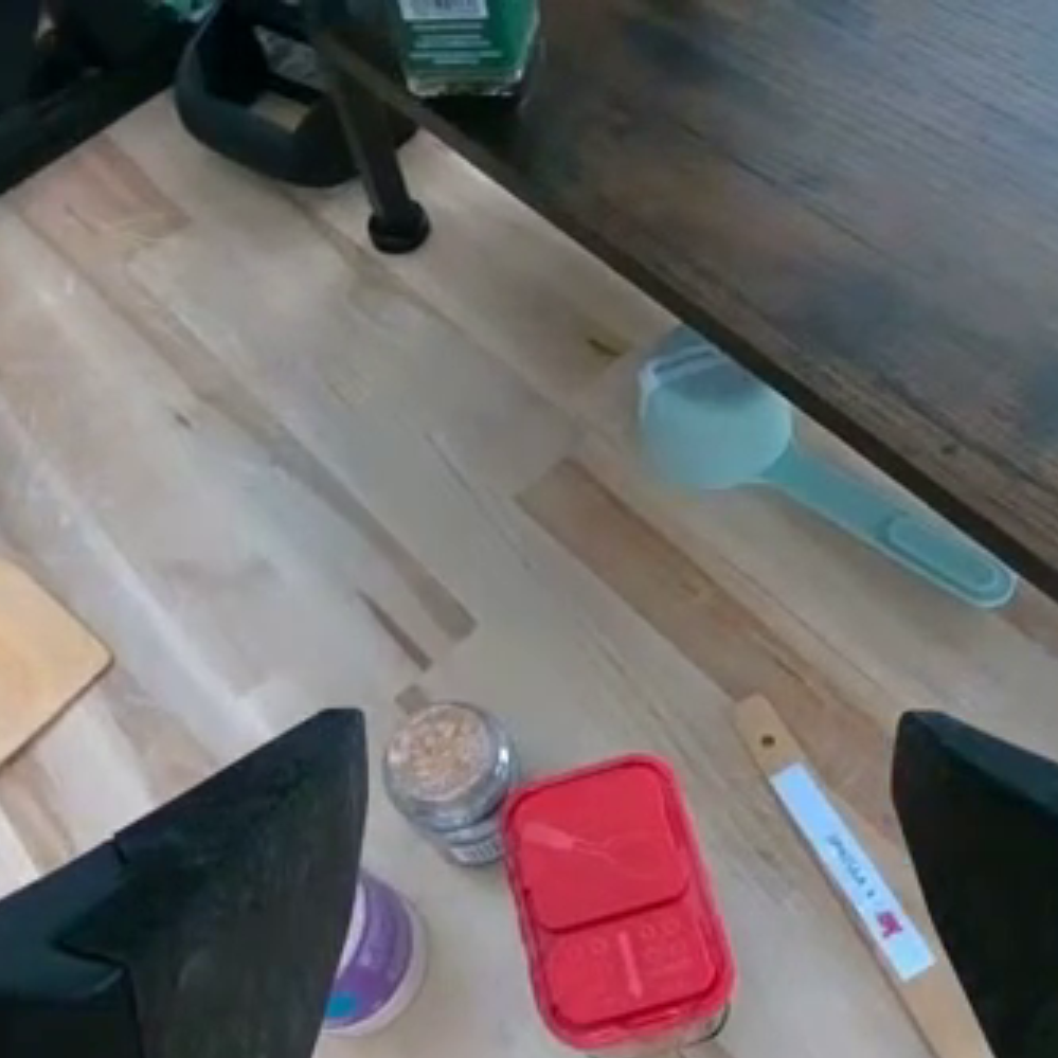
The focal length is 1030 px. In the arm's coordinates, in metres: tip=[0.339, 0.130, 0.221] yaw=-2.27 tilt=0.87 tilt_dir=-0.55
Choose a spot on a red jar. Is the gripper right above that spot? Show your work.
Red jar: at (624, 935)
Spot straight below the gripper: (695, 964)
Offset right in the image: about -0.017 m
Offset up in the image: about 0.006 m
Image right, in the arm's axes = (cos(yaw), sin(yaw)) = (cos(-2.27), sin(-2.27)) = (-0.644, -0.765)
Image up, in the arm's axes = (-sin(yaw), cos(yaw)) = (0.765, -0.644)
Move = offset right * image right + offset up * image up = -0.017 * (-0.644, -0.765) + 0.006 * (0.765, -0.644) = (0.016, 0.009) m
New position = tip + move = (0.339, 0.130) + (0.016, 0.009) = (0.355, 0.139) m
Length of the move = sqrt(0.016^2 + 0.009^2) = 0.018 m
Lined up (within 0.02 m)? 0.018 < 0.02, so yes
